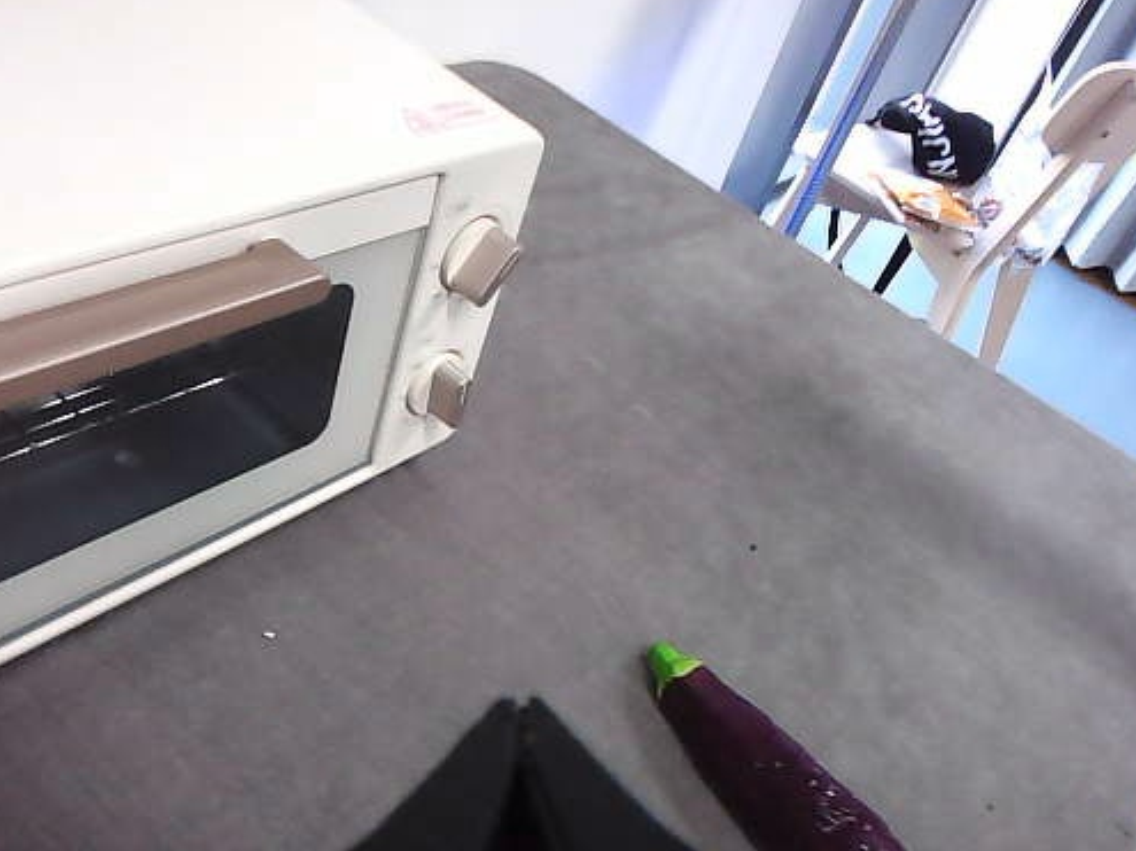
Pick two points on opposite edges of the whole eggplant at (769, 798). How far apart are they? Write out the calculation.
Real size ≈ 4.8 cm
Edge pixels: (737, 825), (819, 759)
Size in pixels = √((819 − 737)² + (825 − 759)²) = 105 px
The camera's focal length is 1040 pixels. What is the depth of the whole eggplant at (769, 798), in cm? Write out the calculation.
Distance from the camera = focal length × real size / size in pixels = 1040 × 4.8 / 105 = 47.5 cm
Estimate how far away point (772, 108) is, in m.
1.676
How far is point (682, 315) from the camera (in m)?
0.786
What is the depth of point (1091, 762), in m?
0.574
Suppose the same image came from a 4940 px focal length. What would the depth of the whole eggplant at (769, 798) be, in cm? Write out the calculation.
Distance from the camera = focal length × real size / size in pixels = 4940 × 4.8 / 105 = 225.8 cm
